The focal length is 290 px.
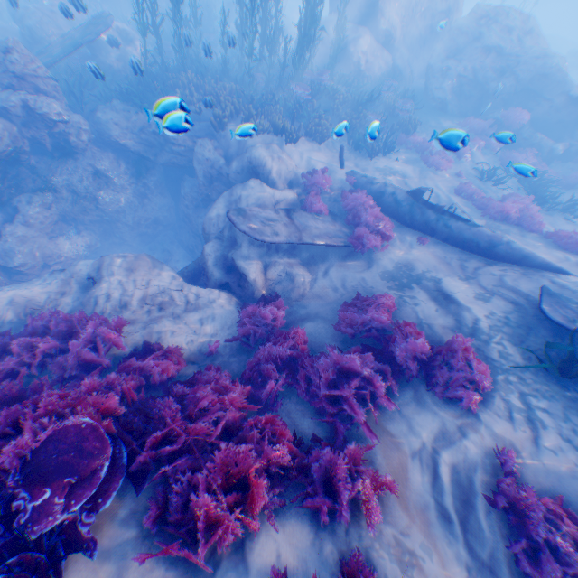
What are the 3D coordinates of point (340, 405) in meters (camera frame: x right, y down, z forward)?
(0.87, 1.96, 4.84)

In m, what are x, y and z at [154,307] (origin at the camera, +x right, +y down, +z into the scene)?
(-3.52, 0.49, 7.59)

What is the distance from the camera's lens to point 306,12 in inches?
519

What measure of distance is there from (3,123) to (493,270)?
1616cm

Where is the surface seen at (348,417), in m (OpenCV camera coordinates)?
(1.02, 2.22, 4.99)

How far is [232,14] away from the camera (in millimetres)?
26516

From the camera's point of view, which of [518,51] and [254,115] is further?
[518,51]

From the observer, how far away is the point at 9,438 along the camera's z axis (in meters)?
3.42

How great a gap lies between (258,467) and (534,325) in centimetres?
628

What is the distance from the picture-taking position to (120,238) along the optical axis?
14.4 metres

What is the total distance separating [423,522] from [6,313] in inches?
376

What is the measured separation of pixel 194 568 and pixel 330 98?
60.3 ft

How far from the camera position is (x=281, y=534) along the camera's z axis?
3.65 metres

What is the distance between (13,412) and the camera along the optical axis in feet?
11.4

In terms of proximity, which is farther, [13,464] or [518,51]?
[518,51]

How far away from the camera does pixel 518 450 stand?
4496 millimetres

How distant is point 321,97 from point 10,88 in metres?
12.6

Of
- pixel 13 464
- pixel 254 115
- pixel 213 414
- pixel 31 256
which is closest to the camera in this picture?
pixel 13 464

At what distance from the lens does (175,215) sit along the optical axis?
605 inches

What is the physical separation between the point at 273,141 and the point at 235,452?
39.5ft

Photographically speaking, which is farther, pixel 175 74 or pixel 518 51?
pixel 518 51

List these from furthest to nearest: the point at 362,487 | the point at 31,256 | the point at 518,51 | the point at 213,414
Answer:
the point at 518,51 → the point at 31,256 → the point at 213,414 → the point at 362,487

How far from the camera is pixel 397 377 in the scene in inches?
215
